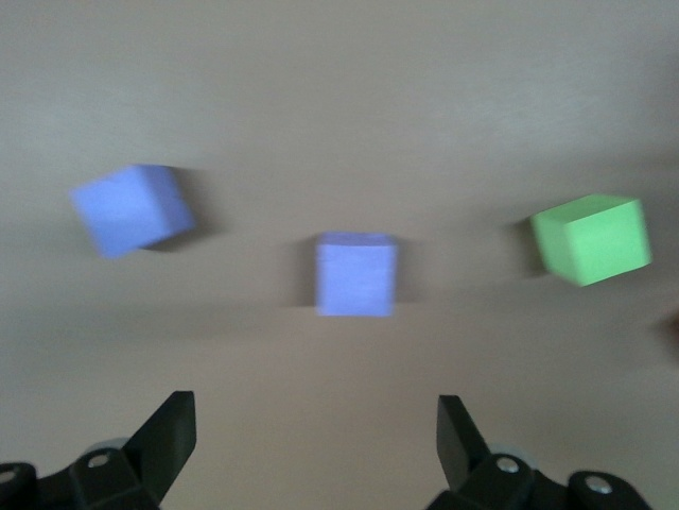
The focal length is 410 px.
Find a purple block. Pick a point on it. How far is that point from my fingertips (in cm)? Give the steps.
Where the fingertips would meet: pixel (317, 415), depth ≈ 16.4 cm
Purple block: pixel (133, 207), depth ≈ 32.6 cm
Ahead = object depth − fingertip depth = 32.6 − 16.4 = 16.2 cm
Right of the fingertips ≈ -15.7 cm
Down from the fingertips ≈ -10.3 cm
Straight-line distance = √(ahead² + right² + down²) = √(16.2² + (-15.7)² + (-10.3)²) = 24.8 cm
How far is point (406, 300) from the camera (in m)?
0.412
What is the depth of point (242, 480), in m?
0.450
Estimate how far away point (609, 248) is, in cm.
34.0
